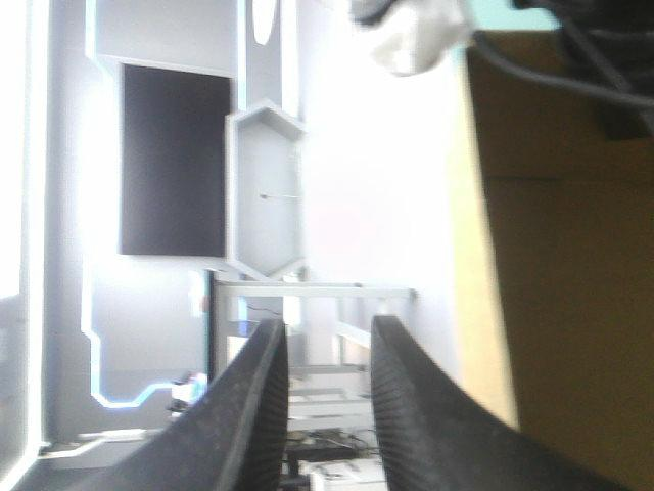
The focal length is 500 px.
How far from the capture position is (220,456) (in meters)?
0.066

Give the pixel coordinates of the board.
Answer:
[572,257]

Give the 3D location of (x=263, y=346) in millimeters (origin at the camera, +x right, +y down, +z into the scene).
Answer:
(-12, 25, 101)

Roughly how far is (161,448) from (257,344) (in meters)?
0.034

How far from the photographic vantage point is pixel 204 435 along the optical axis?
2.84 inches

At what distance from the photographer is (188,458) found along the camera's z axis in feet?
0.216

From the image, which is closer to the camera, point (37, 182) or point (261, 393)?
point (261, 393)

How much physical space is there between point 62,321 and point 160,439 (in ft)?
11.813

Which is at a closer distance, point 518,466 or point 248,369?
point 518,466

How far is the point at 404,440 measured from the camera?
8.0 centimetres

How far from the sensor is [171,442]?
0.071 meters

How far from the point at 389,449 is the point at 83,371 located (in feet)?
11.953

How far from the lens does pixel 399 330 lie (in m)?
0.107

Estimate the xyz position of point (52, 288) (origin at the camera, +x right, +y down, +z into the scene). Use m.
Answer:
(-1.699, 0.432, 3.210)

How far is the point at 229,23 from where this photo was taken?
338.0 centimetres

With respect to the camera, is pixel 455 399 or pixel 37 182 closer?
pixel 455 399

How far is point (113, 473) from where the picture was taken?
0.063 metres

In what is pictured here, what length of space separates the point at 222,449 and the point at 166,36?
3607 millimetres
